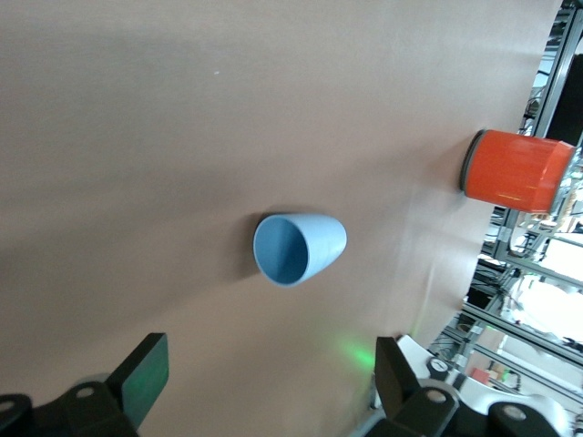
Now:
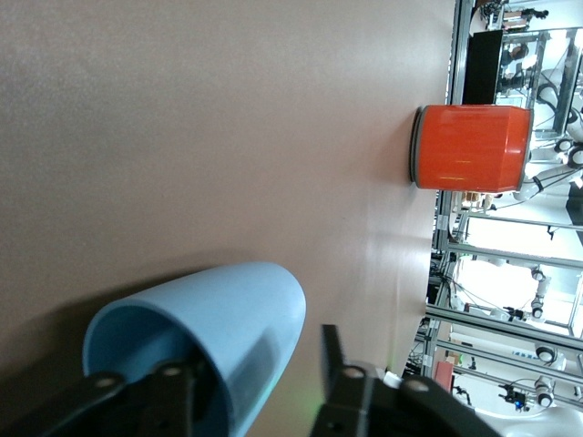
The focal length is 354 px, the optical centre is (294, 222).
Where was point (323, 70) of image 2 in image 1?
[388, 112]
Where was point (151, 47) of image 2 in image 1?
[299, 115]
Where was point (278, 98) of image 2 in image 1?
[354, 132]
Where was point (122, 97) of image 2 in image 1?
[285, 136]
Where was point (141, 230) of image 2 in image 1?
[280, 191]
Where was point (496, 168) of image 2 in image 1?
[531, 192]
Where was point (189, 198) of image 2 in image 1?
[300, 180]
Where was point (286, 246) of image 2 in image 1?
[343, 215]
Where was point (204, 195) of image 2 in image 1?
[307, 179]
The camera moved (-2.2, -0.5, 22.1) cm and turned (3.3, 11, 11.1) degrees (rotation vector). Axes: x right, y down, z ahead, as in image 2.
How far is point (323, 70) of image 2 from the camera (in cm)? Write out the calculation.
Match in image 1: (388, 112)
Lens distortion: small
Without the rotation = (388, 112) rotated by (-3.3, -11, -11.1) degrees = (298, 128)
Disparity in y = 128 − 70 = 58 px
Pixels from centre = 128 − 222 = -94 px
Depth = (focal length × move down − pixels from centre × move ahead) ÷ disparity = (354 × (-0.5) − (-94) × 22.1) ÷ 58 = (-177 − (-2077.4)) ÷ 58 = 1900.4 ÷ 58 = 32.8 cm
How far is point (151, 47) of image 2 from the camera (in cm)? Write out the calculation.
Match in image 1: (299, 115)
Lens distortion: small
Without the rotation = (299, 115) rotated by (-3.3, -11, -11.1) degrees = (212, 142)
Disparity in y = 142 − 47 = 95 px
Pixels from centre = 142 − 222 = -80 px
Depth = (focal length × move down − pixels from centre × move ahead) ÷ disparity = (354 × (-0.5) − (-80) × 22.1) ÷ 95 = (-177 − (-1768)) ÷ 95 = 1591 ÷ 95 = 16.7 cm
